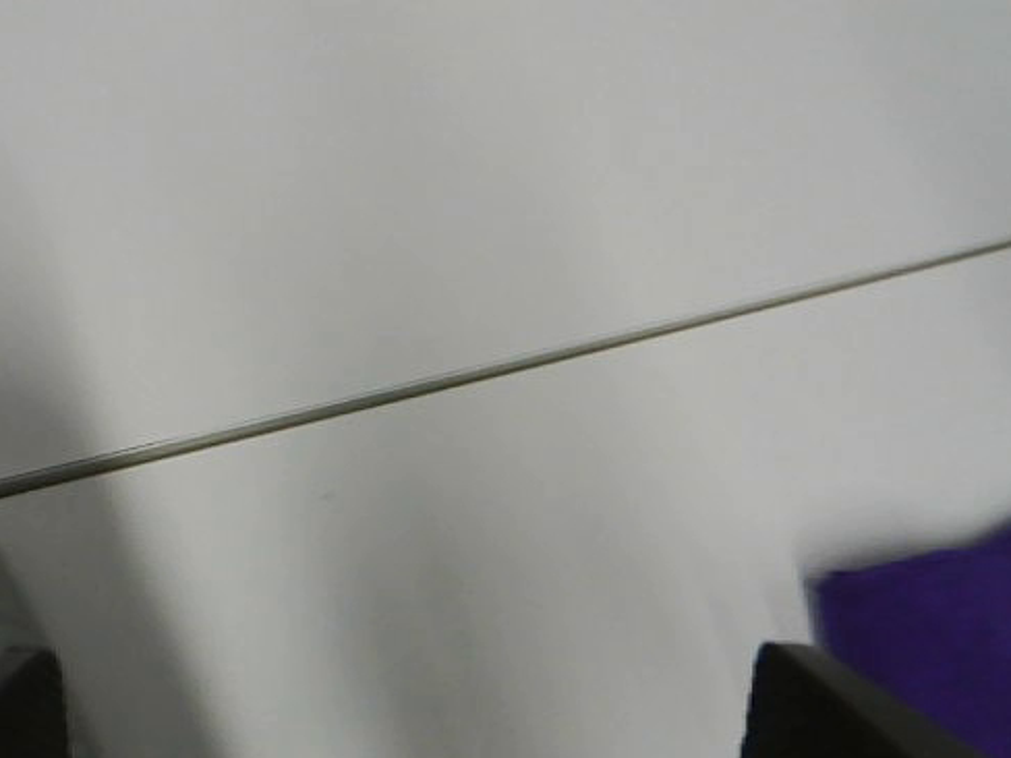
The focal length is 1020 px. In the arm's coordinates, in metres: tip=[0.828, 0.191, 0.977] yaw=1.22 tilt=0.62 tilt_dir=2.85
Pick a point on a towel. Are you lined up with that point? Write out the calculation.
Towel: pixel (968, 645)
Going straight down, the gripper lands at: (419, 718)
Offset right in the picture ≈ 0.185 m
Offset up in the picture ≈ 0.026 m
Picture right, in the arm's axes = (cos(yaw), sin(yaw)) = (cos(1.22), sin(1.22)) = (0.344, 0.939)
Picture up, in the arm's axes = (-sin(yaw), cos(yaw)) = (-0.939, 0.344)
Move = offset right × picture right + offset up × picture up = 0.185 × (0.344, 0.939) + 0.026 × (-0.939, 0.344) = (0.039, 0.183) m
Target = tip + move = (0.828, 0.191) + (0.039, 0.183) = (0.867, 0.374) m
Distance to move = √(0.039² + 0.183²) = 0.187 m
Lined up (within 0.02 m)? 0.187 ≥ 0.02, so no
